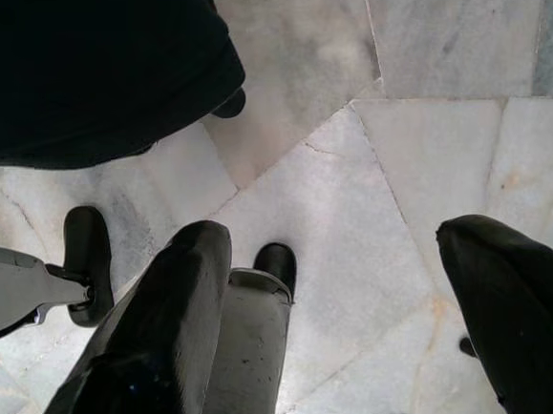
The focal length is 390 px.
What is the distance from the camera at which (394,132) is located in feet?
2.048

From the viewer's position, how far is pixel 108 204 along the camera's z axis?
642mm

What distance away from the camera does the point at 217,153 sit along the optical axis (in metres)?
0.632

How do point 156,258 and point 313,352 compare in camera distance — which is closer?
point 156,258

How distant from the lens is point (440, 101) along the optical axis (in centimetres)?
62.2

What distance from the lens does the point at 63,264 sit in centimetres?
61.8

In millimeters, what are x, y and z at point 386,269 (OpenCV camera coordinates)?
(181, 102, 635)

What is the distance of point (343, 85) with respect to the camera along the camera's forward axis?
622 mm

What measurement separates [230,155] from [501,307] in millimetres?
580

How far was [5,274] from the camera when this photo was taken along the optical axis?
40.1 centimetres

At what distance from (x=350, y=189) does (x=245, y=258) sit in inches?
8.07

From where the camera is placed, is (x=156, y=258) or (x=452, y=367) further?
(x=452, y=367)

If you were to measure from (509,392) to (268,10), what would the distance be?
2.134 ft

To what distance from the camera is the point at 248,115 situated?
0.628 meters

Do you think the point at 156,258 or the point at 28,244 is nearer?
the point at 156,258

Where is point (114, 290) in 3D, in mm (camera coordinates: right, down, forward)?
(-272, 140, 650)

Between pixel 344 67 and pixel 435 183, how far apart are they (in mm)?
242

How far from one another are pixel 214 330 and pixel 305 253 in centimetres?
56.4

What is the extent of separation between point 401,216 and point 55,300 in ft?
1.735

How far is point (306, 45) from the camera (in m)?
0.619

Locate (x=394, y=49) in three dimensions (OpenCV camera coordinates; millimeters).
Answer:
(194, -259, 618)
